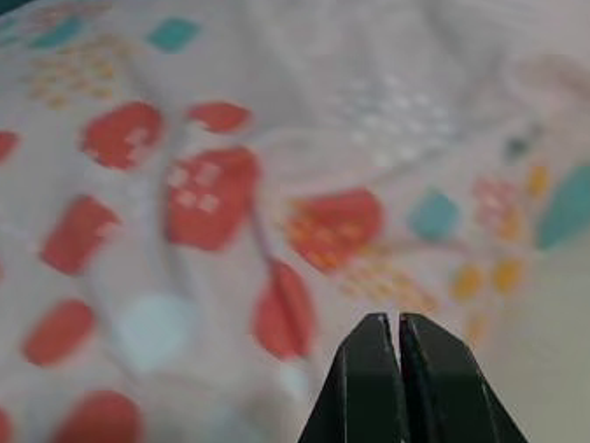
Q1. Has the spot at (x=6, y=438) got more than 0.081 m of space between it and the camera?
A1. yes

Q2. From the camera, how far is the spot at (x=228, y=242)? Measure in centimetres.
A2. It's about 24 cm away.

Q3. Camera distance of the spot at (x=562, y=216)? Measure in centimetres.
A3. Depth: 30 cm.

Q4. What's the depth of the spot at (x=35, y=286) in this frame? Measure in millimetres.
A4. The depth is 232 mm.

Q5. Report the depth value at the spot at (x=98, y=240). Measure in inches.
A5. Roughly 10 in.

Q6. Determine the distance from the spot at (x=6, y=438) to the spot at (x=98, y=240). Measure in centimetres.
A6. They're about 7 cm apart.

